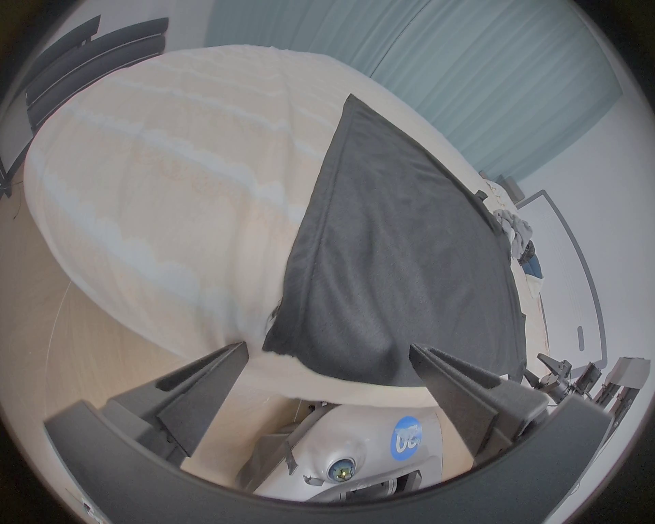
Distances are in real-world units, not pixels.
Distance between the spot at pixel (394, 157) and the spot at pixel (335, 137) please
0.099 metres
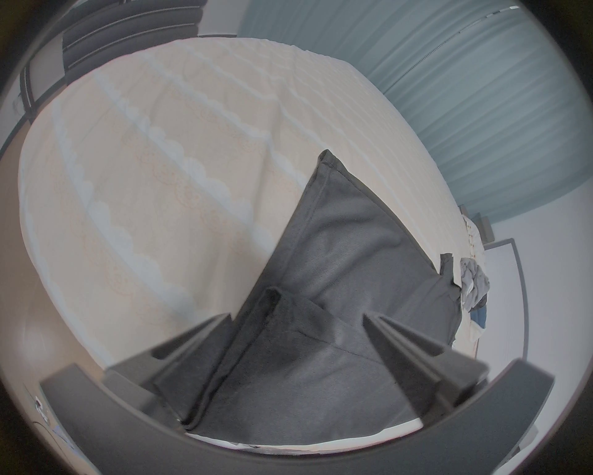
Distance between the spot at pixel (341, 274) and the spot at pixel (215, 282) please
0.113 metres
